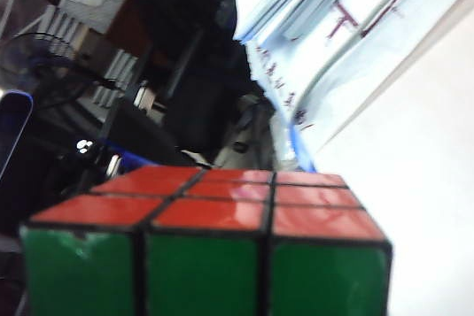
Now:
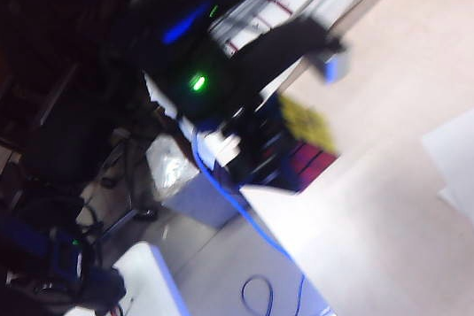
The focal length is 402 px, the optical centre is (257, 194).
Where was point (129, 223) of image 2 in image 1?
hidden
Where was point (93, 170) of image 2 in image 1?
[220, 138]
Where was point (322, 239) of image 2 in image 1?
[436, 310]
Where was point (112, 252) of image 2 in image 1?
hidden
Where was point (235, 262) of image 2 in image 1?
hidden
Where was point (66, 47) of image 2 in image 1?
[195, 12]
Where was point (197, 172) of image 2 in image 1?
hidden
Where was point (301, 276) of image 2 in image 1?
hidden
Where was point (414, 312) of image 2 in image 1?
out of view
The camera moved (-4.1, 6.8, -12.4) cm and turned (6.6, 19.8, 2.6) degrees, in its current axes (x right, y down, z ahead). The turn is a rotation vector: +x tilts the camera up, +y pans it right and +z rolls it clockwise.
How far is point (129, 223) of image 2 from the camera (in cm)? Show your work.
Match in image 1: hidden, so can't triangulate
Estimated depth ≈ 188.3 cm
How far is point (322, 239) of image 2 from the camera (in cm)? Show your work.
Match in image 1: (436, 310)
Lens distortion: small
With the camera's turn undone = (436, 310) rotated by (-6.6, -19.8, -2.6) degrees = (296, 345)
Shift in y = 345 - 239 = 106 px
Pixels from centre = 345 - 194 = 151 px
Depth = (focal length × move down - pixels from centre × move ahead) / shift = (402 × 6.8 - 151 × (-12.4)) / 106 = (2733.6 - (-1872.4)) / 106 = 4606 / 106 = 43.5 cm
